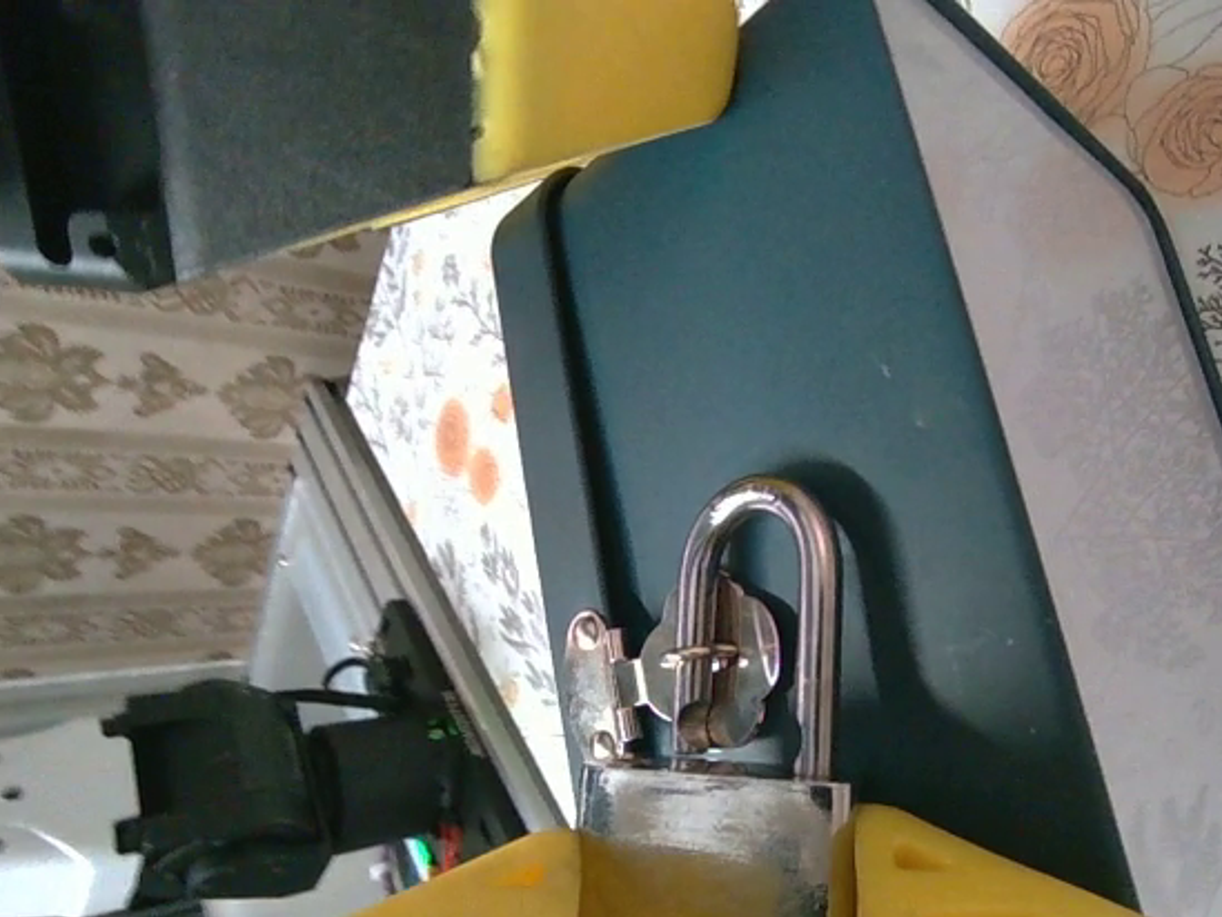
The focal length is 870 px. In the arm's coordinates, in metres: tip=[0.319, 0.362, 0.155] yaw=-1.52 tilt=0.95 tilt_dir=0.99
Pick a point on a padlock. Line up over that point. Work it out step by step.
Padlock: at (706, 893)
Spot straight below the gripper: (712, 864)
Offset right in the picture: about 0.006 m
Offset up in the picture: about 0.000 m
Picture right, in the arm's axes = (cos(yaw), sin(yaw)) = (cos(-1.52), sin(-1.52)) = (0.051, -0.999)
Picture up, in the arm's axes = (-sin(yaw), cos(yaw)) = (0.999, 0.051)
Move = offset right * picture right + offset up * picture up = 0.006 * (0.051, -0.999) + 0.000 * (0.999, 0.051) = (0.000, -0.006) m
Target = tip + move = (0.319, 0.362) + (0.000, -0.006) = (0.319, 0.356) m
Distance to move = sqrt(0.000^2 + (-0.006)^2) = 0.006 m
Lined up already (within 0.02 m)? 0.006 < 0.02, so yes
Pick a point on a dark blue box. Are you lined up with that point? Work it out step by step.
Dark blue box: at (873, 334)
Spot straight below the gripper: (712, 864)
Offset right in the picture: about 0.013 m
Offset up in the picture: about 0.057 m
Picture right, in the arm's axes = (cos(yaw), sin(yaw)) = (cos(-1.52), sin(-1.52)) = (0.051, -0.999)
Picture up, in the arm's axes = (-sin(yaw), cos(yaw)) = (0.999, 0.051)
Move = offset right * picture right + offset up * picture up = 0.013 * (0.051, -0.999) + 0.057 * (0.999, 0.051) = (0.058, -0.010) m
Target = tip + move = (0.319, 0.362) + (0.058, -0.010) = (0.377, 0.352) m
Distance to move = sqrt(0.058^2 + (-0.010)^2) = 0.059 m
Lined up (within 0.02 m)? 0.059 >= 0.02, so no
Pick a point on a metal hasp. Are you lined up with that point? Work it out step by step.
Metal hasp: at (700, 671)
Spot straight below the gripper: (712, 864)
Offset right in the picture: about -0.007 m
Offset up in the picture: about 0.019 m
Picture right, in the arm's axes = (cos(yaw), sin(yaw)) = (cos(-1.52), sin(-1.52)) = (0.051, -0.999)
Picture up, in the arm's axes = (-sin(yaw), cos(yaw)) = (0.999, 0.051)
Move = offset right * picture right + offset up * picture up = -0.007 * (0.051, -0.999) + 0.019 * (0.999, 0.051) = (0.019, 0.008) m
Target = tip + move = (0.319, 0.362) + (0.019, 0.008) = (0.338, 0.370) m
Distance to move = sqrt(0.019^2 + 0.008^2) = 0.021 m
Lined up (within 0.02 m)? 0.021 >= 0.02, so no
